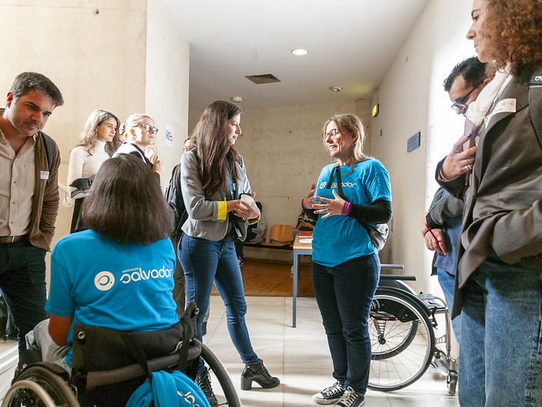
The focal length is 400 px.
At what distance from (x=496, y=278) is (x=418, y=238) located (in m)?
3.02

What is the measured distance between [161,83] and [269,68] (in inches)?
88.0

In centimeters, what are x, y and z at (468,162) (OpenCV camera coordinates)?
(53, -11, 108)

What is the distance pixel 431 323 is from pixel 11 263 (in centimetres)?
212

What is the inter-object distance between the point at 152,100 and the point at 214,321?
6.93ft

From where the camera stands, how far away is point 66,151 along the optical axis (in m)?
3.41

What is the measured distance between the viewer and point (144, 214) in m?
1.16

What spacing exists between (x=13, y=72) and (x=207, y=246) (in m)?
2.71

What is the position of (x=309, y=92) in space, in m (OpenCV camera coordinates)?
(0.68, -1.95, 6.99)

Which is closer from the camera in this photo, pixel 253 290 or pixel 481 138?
pixel 481 138

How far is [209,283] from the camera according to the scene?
1969 millimetres

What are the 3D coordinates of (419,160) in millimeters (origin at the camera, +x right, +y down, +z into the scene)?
(1435, -413, 3842)

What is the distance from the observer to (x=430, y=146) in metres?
3.45

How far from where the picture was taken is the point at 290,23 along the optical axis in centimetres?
428

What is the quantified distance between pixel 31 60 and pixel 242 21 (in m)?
2.08

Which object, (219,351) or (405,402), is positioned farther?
(219,351)

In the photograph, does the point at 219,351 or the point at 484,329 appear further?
the point at 219,351

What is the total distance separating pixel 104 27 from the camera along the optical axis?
11.2 ft

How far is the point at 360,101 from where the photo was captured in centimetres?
760

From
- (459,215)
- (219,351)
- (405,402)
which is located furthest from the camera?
(219,351)

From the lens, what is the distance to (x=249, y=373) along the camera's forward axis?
223cm

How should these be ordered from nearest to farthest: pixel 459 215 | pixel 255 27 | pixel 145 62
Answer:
pixel 459 215, pixel 145 62, pixel 255 27

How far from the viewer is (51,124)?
3.41m
